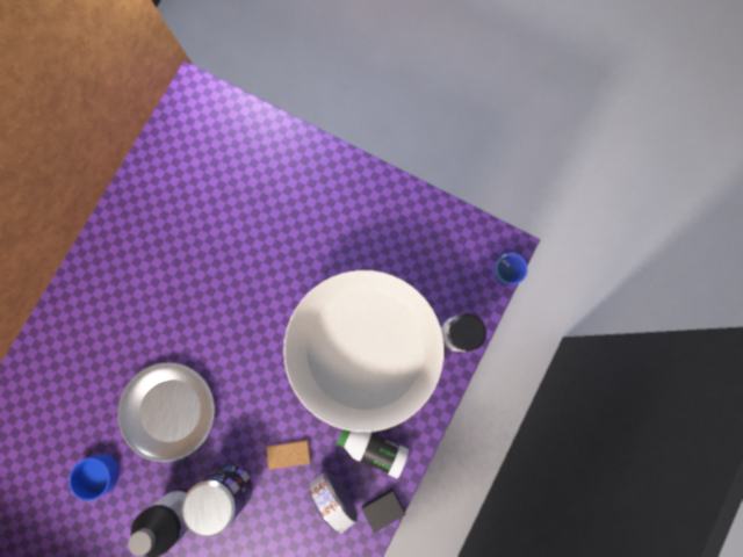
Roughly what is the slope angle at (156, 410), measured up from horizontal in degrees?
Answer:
0
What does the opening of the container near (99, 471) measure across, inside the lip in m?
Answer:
0.06
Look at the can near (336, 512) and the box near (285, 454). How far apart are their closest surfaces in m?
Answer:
0.03
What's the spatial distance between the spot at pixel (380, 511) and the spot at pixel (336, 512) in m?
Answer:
0.09
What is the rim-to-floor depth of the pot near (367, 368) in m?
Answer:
0.10
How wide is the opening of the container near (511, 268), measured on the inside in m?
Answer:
0.04
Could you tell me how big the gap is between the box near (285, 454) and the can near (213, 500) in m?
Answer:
0.03
